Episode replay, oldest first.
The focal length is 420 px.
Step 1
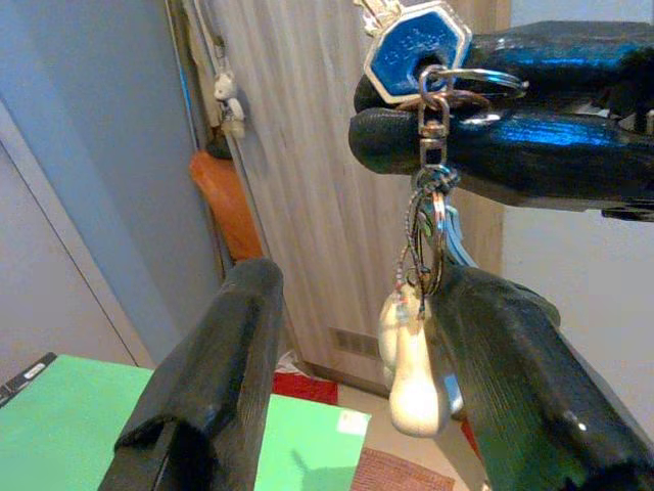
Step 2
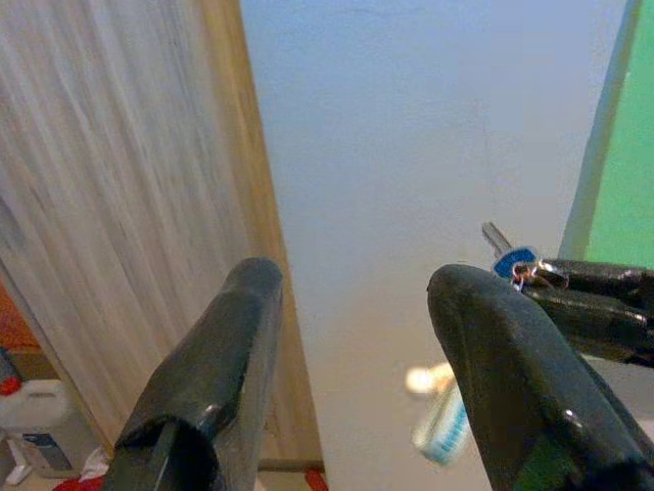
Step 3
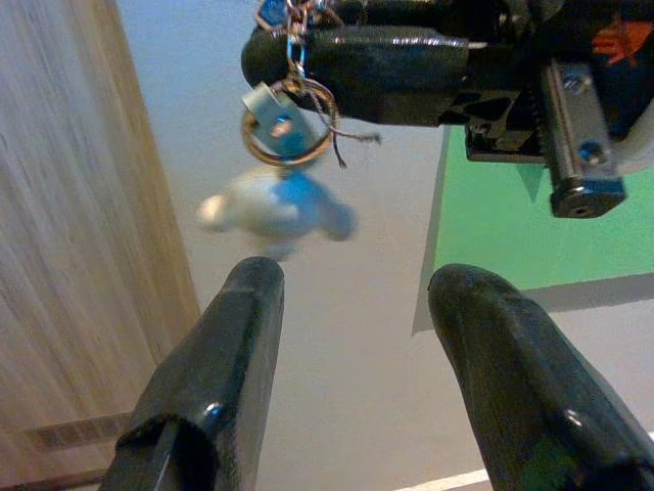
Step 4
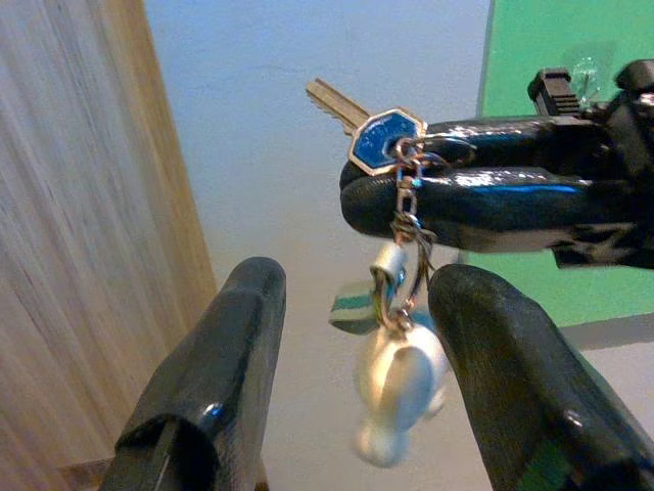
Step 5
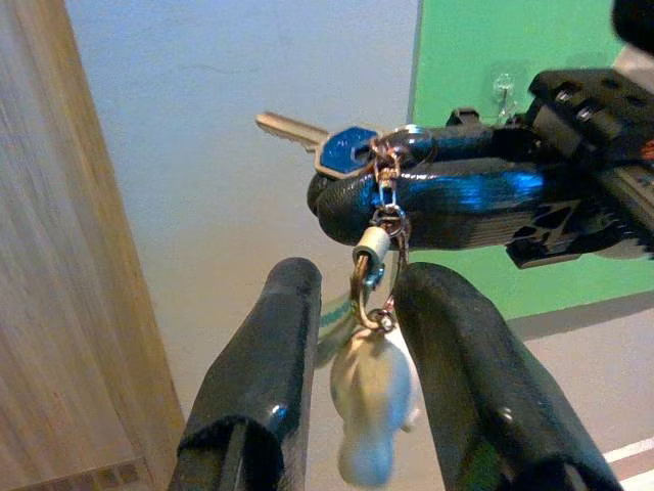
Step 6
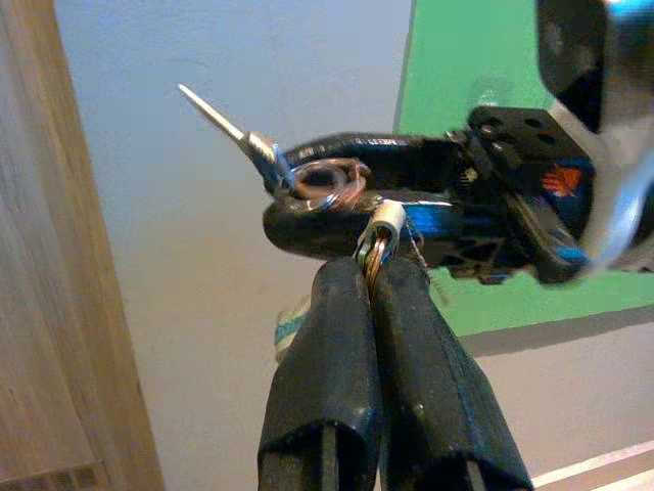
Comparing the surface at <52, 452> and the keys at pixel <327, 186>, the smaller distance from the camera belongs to the keys at pixel <327, 186>.
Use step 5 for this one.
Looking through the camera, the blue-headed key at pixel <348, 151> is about 11.5 cm away.
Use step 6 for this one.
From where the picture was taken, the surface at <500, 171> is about 13.1 cm away.
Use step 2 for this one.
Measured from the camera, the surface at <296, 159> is 41.1 cm away.
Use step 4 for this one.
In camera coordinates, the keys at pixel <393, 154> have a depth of 11.4 cm.
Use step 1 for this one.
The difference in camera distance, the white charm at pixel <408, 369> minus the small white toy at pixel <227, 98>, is -66.2 cm.
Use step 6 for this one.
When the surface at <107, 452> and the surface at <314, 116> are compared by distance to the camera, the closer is the surface at <314, 116>.
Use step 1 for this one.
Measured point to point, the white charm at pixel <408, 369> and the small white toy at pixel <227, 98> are 75.6 cm apart.
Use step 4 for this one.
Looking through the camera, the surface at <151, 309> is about 66.8 cm away.
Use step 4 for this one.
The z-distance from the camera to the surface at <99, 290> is 64.1 cm.
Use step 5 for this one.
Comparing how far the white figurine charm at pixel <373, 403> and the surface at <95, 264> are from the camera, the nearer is the white figurine charm at pixel <373, 403>.
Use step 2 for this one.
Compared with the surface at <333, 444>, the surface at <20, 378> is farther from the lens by 30.9 cm.
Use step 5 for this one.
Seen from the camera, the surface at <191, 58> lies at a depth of 34.4 cm.
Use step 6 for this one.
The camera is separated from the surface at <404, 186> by 15.7 cm.
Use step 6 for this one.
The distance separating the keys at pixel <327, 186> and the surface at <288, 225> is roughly 1.8 cm.
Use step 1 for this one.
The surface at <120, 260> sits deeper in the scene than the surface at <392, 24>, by 90.0 cm.
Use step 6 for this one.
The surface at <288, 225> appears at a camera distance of 12.9 cm.
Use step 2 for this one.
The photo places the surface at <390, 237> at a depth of 45.1 cm.
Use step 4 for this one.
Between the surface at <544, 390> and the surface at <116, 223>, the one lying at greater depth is the surface at <116, 223>.
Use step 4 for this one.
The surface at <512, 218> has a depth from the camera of 11.1 cm.
